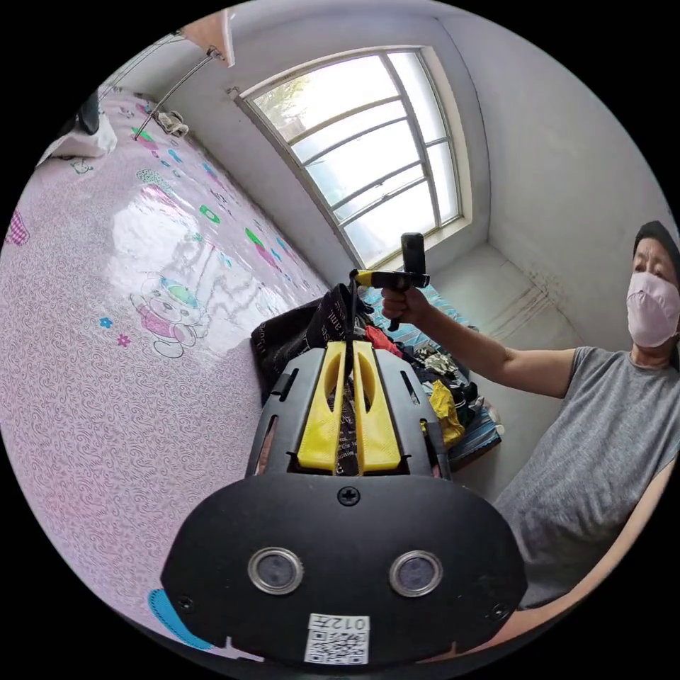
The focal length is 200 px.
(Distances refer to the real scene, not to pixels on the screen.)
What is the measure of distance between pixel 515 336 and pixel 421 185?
6.253ft

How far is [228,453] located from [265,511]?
18.1 centimetres

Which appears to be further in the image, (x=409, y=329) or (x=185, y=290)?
(x=409, y=329)

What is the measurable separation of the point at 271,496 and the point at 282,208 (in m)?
1.696

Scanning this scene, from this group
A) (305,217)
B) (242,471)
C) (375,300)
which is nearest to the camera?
(242,471)

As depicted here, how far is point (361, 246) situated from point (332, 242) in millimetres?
469

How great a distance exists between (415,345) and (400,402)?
5.296ft

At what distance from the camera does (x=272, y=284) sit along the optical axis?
60.5 centimetres

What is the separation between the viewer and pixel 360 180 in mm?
1403

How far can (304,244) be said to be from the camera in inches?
61.79

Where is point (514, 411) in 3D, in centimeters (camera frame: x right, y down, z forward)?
(172.1, 65.5, 148.2)

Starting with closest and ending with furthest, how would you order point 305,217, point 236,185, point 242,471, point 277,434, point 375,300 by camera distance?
1. point 277,434
2. point 242,471
3. point 236,185
4. point 305,217
5. point 375,300

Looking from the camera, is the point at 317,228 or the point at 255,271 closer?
the point at 255,271

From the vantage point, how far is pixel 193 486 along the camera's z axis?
0.389 feet

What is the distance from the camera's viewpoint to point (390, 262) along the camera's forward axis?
2182 mm

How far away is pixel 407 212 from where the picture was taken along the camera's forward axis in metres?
1.798

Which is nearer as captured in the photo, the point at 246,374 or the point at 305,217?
the point at 246,374

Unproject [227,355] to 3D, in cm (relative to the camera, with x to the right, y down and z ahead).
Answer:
(-16.7, 1.3, 26.4)

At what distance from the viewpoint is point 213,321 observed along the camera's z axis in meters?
0.273

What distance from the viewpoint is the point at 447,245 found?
2107 millimetres

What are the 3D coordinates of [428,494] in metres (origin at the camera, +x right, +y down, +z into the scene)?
(0.025, 0.042, 0.045)

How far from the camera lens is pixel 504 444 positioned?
4.626 feet

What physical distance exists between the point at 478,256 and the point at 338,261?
2.056 metres
